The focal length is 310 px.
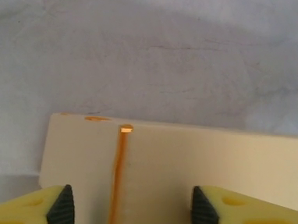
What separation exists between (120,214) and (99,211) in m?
0.010

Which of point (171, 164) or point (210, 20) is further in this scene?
point (210, 20)

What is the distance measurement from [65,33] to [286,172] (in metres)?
0.142

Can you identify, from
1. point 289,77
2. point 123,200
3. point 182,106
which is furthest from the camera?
point 289,77

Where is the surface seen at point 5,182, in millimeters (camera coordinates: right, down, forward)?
(-81, 39, 171)

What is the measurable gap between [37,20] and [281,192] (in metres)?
0.156

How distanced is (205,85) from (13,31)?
0.137 meters

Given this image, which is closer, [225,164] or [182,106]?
[225,164]

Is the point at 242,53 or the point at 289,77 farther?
the point at 289,77

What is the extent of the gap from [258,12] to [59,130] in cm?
19.2

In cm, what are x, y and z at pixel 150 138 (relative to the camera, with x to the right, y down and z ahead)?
(0.0, 0.8, 9.6)

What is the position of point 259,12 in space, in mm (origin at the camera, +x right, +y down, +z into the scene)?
(92, -83, 254)

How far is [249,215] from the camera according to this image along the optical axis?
73mm

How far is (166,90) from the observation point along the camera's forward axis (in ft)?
0.707

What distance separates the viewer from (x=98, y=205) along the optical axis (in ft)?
0.318

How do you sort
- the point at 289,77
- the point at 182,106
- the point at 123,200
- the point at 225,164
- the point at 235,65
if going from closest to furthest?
the point at 123,200
the point at 225,164
the point at 182,106
the point at 235,65
the point at 289,77

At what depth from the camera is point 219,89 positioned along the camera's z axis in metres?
0.235

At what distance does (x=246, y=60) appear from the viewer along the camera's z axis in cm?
24.7

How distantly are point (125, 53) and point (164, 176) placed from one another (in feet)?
0.402

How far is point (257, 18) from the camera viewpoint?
25.3 centimetres

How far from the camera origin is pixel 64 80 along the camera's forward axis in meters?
0.185

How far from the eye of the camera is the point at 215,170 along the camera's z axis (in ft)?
0.352

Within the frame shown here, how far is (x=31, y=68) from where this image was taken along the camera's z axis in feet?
0.578
